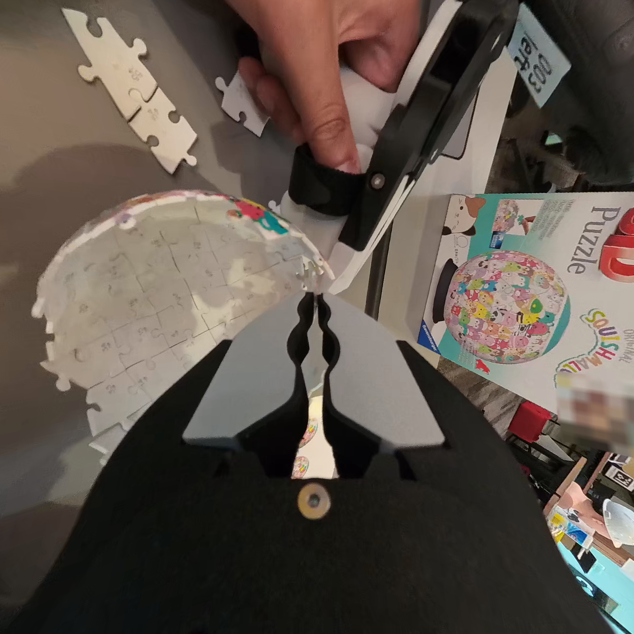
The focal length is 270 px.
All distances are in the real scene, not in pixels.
> I'm wondering how far point (388, 344) is from point (22, 135). Tell me briefly.
Point (22, 135) and point (388, 344) sit about 0.190 m from each other.
> What's the range from the camera to point (500, 93)? Tell me briefly.
Point (500, 93) has a depth from the camera of 0.291 m.
> Estimate how far from the lens point (99, 74) is. Answer in a sentence.
In this image, the depth of point (99, 74) is roughly 0.128 m.
> Length of the straight line joining point (63, 264) and point (633, 329)? Answer in a sentence.
In the real scene, point (63, 264) and point (633, 329) are separated by 0.348 m, point to point.
